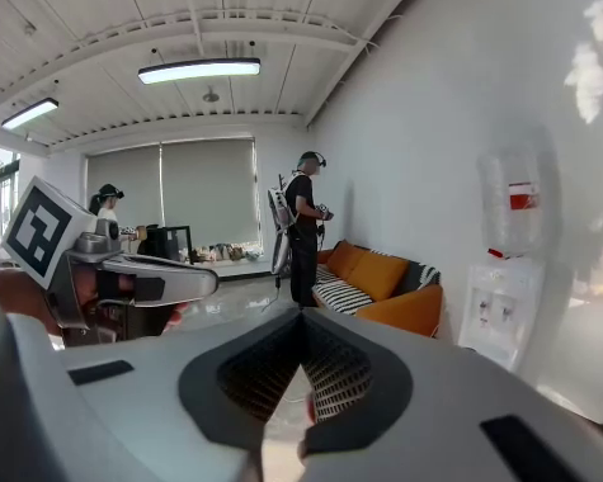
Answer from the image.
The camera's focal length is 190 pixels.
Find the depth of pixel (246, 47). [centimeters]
Somewhere near 134.2 centimeters.
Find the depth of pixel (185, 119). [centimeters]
Maybe 258.4 centimeters.
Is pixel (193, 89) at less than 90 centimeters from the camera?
no
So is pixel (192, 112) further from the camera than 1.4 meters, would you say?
yes
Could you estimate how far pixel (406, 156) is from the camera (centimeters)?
Its depth is about 128.7 centimeters.
